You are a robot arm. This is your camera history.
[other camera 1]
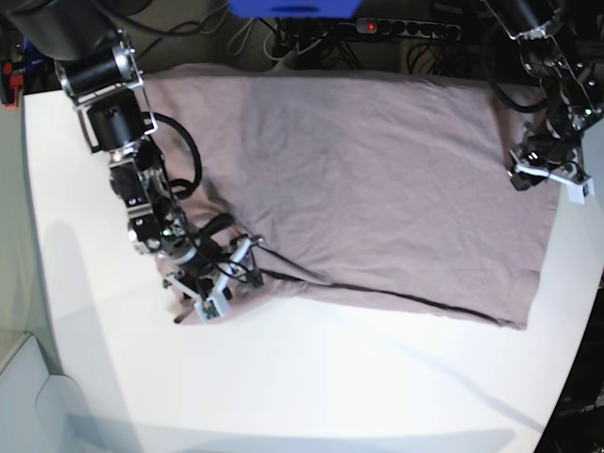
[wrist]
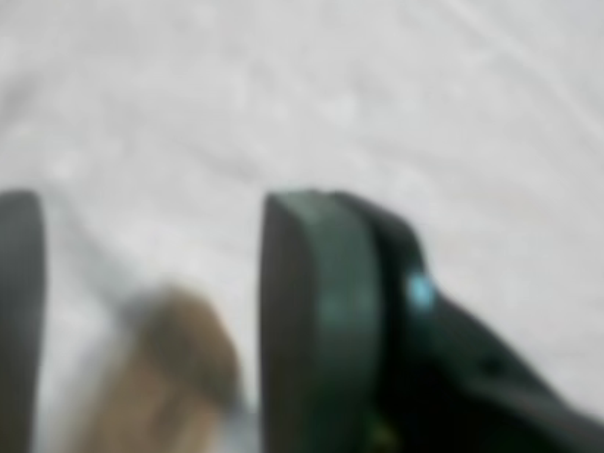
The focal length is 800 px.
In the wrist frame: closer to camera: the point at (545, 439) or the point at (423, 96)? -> point at (545, 439)
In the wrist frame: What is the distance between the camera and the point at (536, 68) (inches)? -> 7.6
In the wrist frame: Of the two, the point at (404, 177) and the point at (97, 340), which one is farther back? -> point at (404, 177)
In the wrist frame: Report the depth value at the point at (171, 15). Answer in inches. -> 6.2
